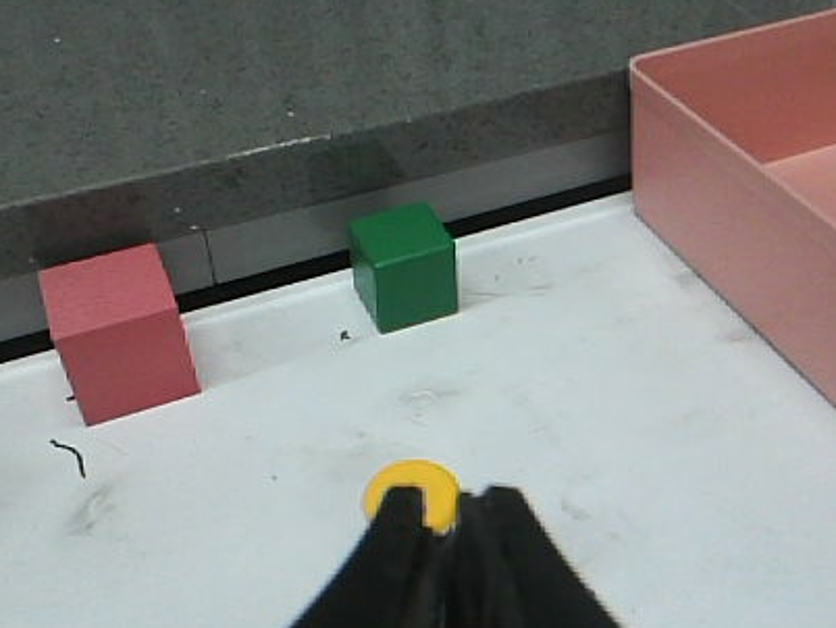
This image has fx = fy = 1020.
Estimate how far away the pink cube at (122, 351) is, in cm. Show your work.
Actual size: about 8.3 cm
Opposite edges: (95, 255), (139, 409)
Size in the image = sqrt((139 - 95)^2 + (409 - 255)^2) = 160 px
Depth = focal length * actual size / size in the image = 1020 * 8.3 / 160 = 52.9 cm
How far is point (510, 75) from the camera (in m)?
0.603
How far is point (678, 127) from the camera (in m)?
0.564
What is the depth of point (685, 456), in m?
0.498
